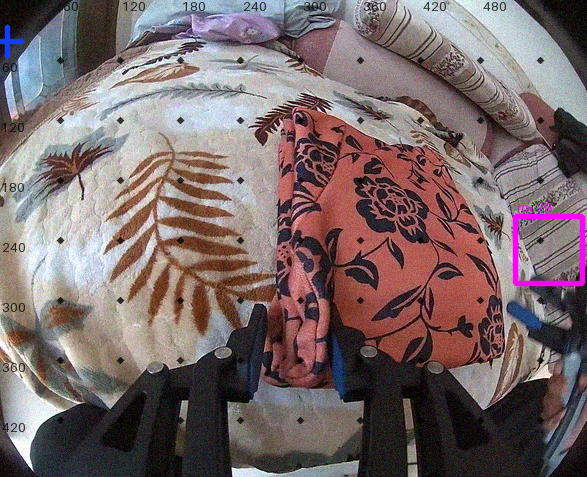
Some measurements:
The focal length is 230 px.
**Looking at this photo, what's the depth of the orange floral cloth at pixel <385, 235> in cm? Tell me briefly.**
Somewhere near 14.9 centimetres.

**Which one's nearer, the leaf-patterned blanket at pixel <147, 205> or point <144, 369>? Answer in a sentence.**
Point <144, 369> is in front.

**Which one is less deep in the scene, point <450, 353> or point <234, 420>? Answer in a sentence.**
It's point <234, 420>.

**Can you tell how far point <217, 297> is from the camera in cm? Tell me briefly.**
About 12.6 centimetres.

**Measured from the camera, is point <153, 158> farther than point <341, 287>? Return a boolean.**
True

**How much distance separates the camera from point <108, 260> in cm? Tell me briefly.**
Somewhere near 11.1 centimetres.

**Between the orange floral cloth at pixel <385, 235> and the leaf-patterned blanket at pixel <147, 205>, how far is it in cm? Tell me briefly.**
About 17.2 centimetres apart.

